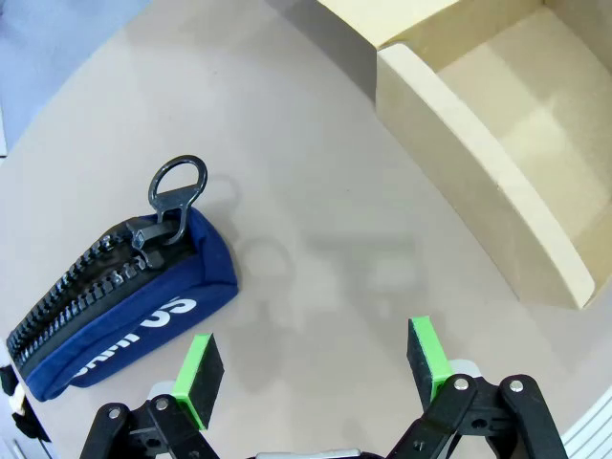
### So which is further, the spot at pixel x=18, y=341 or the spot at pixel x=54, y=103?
The spot at pixel x=54, y=103

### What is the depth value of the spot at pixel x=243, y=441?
243 millimetres

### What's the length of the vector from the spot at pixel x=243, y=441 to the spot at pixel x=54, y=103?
422 millimetres

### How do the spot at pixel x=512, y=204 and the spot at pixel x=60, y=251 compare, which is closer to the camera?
The spot at pixel x=512, y=204

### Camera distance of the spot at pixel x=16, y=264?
301 millimetres

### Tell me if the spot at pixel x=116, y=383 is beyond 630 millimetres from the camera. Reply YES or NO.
NO

